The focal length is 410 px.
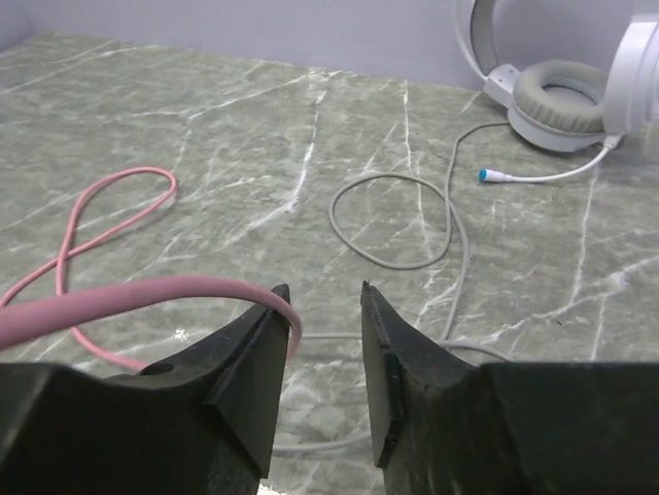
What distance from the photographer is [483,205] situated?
0.357 metres

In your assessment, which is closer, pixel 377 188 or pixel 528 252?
pixel 528 252

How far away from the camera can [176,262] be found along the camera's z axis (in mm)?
306

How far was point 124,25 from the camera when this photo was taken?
558 millimetres

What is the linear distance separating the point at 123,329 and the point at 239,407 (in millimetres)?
224

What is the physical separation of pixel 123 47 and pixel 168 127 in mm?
229

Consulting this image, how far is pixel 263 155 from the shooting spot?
398 mm

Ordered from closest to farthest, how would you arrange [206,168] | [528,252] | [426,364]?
[426,364], [528,252], [206,168]

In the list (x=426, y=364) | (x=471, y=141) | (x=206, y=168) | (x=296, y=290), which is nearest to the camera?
(x=426, y=364)

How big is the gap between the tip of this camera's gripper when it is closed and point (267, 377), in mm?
46

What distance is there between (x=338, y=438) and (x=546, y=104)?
34.4 centimetres

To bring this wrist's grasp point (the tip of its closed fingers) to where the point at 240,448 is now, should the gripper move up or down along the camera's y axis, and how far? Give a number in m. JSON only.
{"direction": "down", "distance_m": 0.023}

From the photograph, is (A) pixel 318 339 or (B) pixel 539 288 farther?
(B) pixel 539 288

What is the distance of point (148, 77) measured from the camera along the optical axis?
0.500m

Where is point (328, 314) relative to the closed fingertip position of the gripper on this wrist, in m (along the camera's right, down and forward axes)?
(0.000, 0.029, 0.130)

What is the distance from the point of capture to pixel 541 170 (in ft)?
1.290

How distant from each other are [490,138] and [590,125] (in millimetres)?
92

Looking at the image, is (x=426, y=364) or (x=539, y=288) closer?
(x=426, y=364)

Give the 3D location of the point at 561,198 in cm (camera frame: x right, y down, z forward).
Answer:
(20.4, -4.3, 36.6)

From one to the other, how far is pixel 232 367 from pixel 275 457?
0.550ft

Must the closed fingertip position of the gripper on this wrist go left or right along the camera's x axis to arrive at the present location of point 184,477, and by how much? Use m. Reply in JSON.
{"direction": "left", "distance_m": 0.018}

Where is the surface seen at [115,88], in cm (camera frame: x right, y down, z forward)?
(-26.6, -18.9, 48.2)

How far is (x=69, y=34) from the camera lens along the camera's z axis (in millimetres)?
581

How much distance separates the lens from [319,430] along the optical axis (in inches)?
8.97

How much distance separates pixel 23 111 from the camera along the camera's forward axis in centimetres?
44.1

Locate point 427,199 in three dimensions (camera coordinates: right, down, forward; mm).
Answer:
(81, -41, 360)
